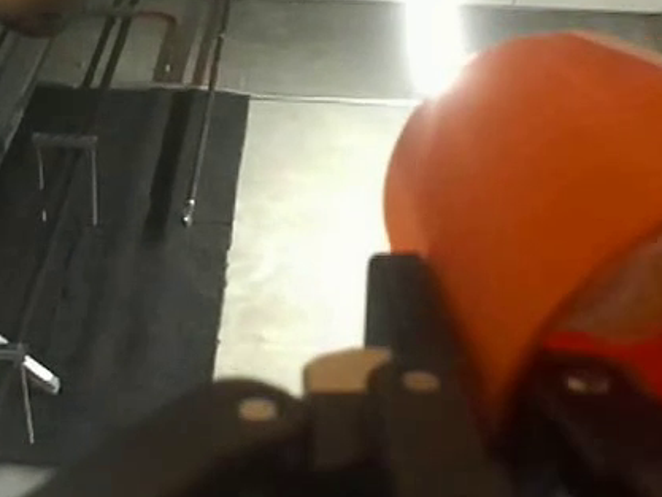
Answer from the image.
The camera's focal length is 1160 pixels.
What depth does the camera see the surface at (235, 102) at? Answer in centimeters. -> It's about 462.2 centimeters away.
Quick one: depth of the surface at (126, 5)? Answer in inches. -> Estimated at 194.8 inches.
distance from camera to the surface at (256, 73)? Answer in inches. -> The surface at (256, 73) sits about 188.6 inches away.
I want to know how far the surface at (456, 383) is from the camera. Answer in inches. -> Looks like 5.0 inches.
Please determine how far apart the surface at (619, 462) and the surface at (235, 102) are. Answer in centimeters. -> Looks like 457.3 centimeters.
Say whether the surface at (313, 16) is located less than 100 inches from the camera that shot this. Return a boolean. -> False
